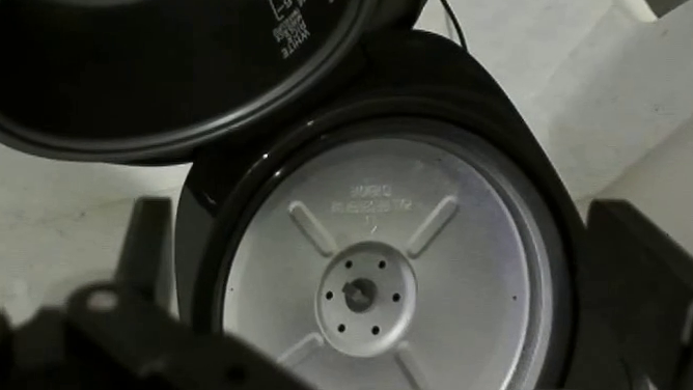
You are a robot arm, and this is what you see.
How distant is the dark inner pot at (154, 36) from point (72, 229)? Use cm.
44.1 centimeters
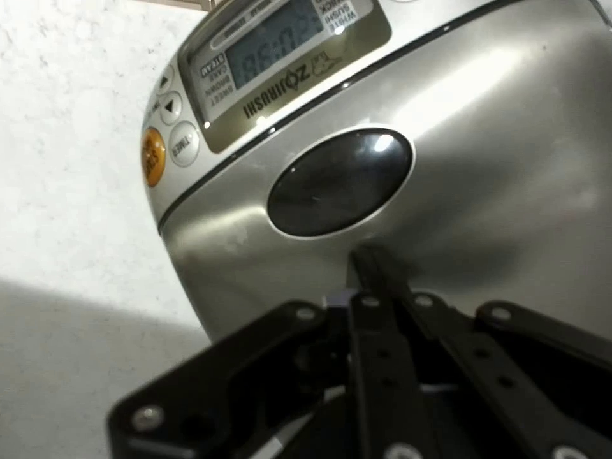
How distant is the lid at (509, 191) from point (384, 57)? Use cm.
6.3 centimeters
